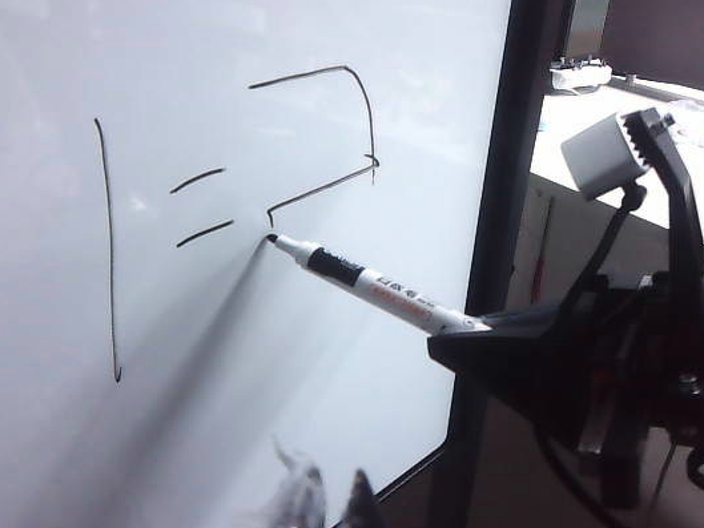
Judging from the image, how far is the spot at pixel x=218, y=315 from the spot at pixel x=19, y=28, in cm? 16.2 cm.
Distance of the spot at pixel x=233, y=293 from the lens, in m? 0.328 m.
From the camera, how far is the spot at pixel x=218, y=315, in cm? 32.7 cm.
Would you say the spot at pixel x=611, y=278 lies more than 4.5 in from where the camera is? Yep.
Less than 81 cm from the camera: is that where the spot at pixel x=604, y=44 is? Nope.
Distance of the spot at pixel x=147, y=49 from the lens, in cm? 24.7 cm.
